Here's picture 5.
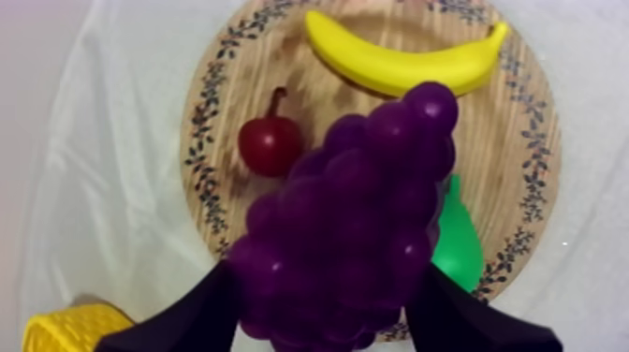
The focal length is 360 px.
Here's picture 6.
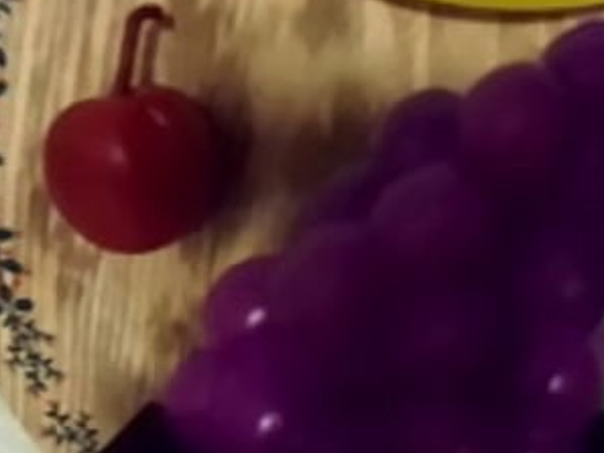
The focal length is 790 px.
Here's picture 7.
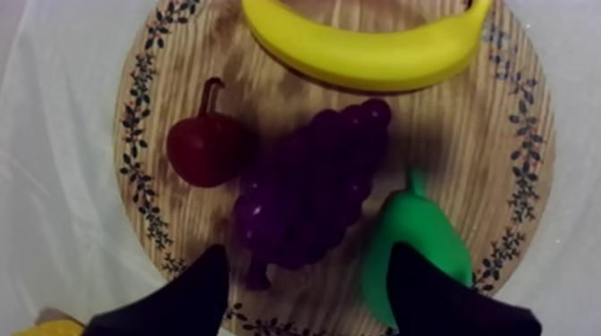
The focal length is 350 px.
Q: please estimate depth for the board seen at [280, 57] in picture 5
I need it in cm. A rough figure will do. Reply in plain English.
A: It's about 30 cm away.
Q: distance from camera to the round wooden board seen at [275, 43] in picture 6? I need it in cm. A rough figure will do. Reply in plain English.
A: It's 23 cm away.
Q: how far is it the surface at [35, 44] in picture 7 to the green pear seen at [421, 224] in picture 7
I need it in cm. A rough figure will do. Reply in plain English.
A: ~41 cm
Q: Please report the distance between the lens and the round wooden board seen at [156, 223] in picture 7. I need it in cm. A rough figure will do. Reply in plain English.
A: Approximately 26 cm.
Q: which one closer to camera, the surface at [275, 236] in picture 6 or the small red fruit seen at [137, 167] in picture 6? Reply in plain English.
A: The small red fruit seen at [137, 167] in picture 6 is nearer.
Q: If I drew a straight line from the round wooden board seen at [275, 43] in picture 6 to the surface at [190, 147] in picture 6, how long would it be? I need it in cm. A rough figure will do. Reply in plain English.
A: Somewhere around 4 cm.
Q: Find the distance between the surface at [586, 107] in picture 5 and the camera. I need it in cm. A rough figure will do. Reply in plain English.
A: Looks like 24 cm.
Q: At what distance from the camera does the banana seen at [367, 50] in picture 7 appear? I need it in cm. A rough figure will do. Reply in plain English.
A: Estimated at 19 cm.
